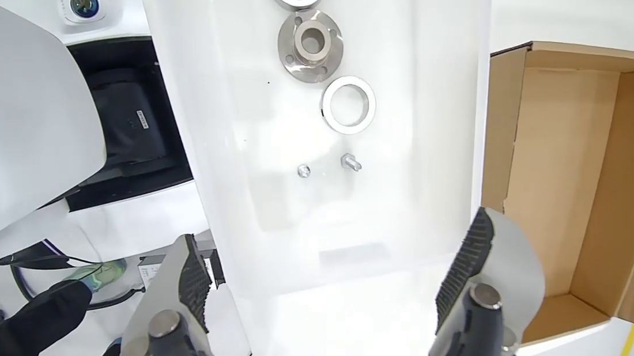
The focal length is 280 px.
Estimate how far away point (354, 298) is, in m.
0.338
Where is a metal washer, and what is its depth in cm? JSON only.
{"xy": [304, 65], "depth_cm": 23.2}
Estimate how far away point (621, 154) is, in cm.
31.2
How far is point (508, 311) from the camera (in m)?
0.082
